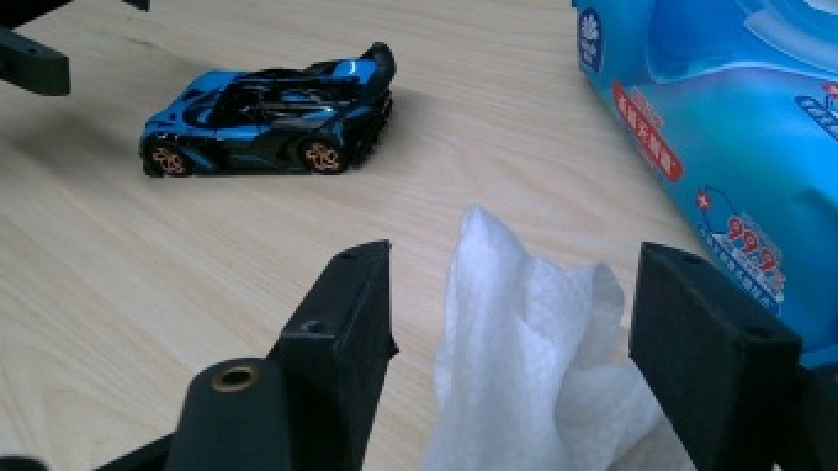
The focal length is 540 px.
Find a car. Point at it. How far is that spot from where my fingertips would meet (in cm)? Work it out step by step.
Where the fingertips would meet: pixel (502, 272), depth ≈ 11.2 cm
Car: pixel (282, 122), depth ≈ 25.8 cm
Ahead = object depth - fingertip depth = 25.8 - 11.2 = 14.6 cm
Right of the fingertips ≈ -9.5 cm
Down from the fingertips ≈ -6.4 cm
Total distance = √(ahead² + right² + down²) = √(14.6² + (-9.5)² + (-6.4)²) = 18.6 cm
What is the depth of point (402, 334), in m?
0.193
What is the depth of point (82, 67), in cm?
41.3
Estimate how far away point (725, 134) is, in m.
0.160
